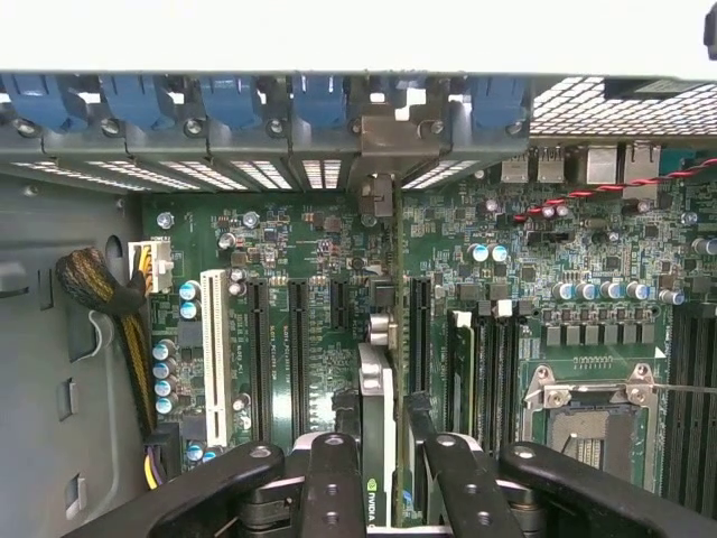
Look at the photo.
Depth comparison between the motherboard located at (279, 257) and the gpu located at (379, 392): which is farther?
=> The motherboard is further.
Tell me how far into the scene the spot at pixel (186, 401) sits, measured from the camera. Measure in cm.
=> It's about 22.3cm away.
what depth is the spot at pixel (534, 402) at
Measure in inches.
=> I'd estimate 9.2in.
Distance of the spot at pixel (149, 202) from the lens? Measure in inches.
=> The depth is 8.4in.
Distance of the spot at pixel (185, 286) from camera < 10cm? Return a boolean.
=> false
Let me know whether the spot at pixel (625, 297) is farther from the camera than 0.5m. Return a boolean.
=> false
